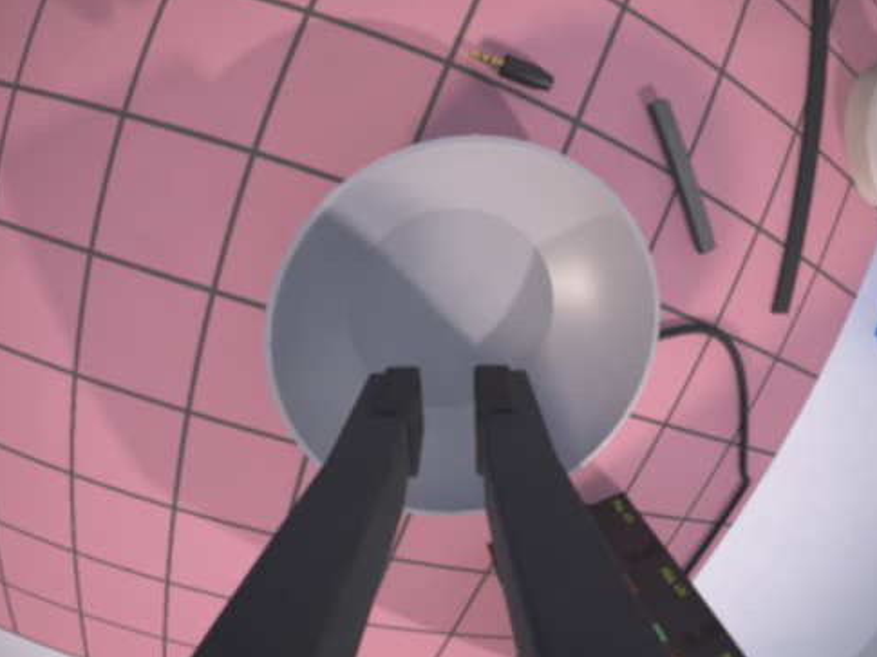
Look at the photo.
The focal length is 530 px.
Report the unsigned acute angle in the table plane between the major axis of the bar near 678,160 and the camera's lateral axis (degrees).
62°

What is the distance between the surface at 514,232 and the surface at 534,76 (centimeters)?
6 cm

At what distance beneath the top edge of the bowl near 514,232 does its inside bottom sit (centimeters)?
4 cm

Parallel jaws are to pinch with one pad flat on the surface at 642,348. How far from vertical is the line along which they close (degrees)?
81°

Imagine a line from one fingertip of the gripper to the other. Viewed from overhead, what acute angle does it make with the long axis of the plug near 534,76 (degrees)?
20°

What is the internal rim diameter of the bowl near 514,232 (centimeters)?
14 cm

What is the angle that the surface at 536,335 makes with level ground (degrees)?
1°

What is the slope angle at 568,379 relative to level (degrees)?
46°

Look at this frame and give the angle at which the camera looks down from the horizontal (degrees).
68°

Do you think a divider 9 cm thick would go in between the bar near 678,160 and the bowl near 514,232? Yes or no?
no

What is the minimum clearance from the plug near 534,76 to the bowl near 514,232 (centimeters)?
3 cm

